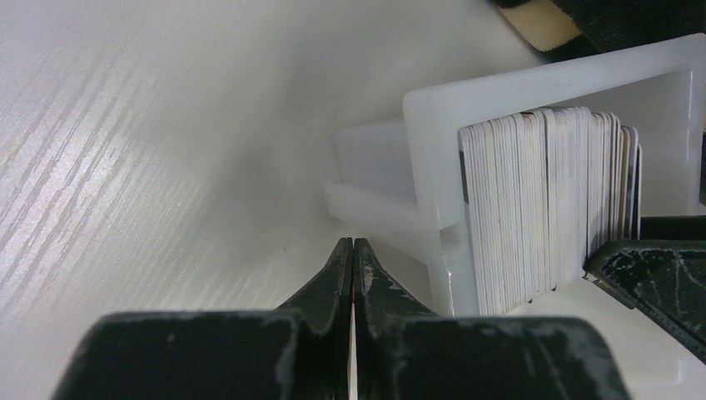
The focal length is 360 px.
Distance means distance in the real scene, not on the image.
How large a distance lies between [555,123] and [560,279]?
0.045 metres

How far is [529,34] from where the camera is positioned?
17.7cm

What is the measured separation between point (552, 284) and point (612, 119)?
5.0 centimetres

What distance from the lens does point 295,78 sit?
14.0cm

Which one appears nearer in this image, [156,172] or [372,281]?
[372,281]

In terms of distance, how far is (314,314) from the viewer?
0.075 meters

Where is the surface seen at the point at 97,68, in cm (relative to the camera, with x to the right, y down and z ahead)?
(-8.3, -4.2, 11.3)

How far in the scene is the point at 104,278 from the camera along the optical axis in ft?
0.402

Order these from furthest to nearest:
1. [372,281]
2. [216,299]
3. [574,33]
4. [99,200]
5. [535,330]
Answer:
[574,33] > [216,299] > [99,200] > [372,281] > [535,330]

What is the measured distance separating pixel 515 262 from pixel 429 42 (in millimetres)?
112

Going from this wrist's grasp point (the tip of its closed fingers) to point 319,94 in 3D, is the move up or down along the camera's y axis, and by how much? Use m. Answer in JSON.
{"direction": "up", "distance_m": 0.062}

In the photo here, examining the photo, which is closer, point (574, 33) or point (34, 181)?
point (34, 181)

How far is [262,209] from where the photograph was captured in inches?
5.61

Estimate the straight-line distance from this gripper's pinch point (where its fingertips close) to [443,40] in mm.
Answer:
104

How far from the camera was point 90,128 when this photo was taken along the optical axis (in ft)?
0.376

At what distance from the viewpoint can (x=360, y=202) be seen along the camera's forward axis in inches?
5.03

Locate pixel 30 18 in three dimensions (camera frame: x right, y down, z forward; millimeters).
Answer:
(-96, -53, 105)

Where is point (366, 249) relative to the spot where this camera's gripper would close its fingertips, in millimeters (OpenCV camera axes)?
(5, -2, -23)

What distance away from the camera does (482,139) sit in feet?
0.276

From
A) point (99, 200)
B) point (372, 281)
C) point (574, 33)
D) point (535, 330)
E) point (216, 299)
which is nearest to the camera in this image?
point (535, 330)

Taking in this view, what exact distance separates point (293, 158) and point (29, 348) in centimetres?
10.8

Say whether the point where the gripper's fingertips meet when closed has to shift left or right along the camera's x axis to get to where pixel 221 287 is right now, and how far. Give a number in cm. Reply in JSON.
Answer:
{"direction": "left", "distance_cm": 5.1}

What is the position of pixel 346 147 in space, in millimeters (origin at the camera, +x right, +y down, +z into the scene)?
(-5, -22, 147)

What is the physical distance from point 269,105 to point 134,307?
0.289 feet

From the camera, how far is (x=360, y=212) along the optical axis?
131 mm

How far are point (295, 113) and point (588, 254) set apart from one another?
0.113 metres

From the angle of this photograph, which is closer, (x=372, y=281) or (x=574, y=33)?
(x=372, y=281)
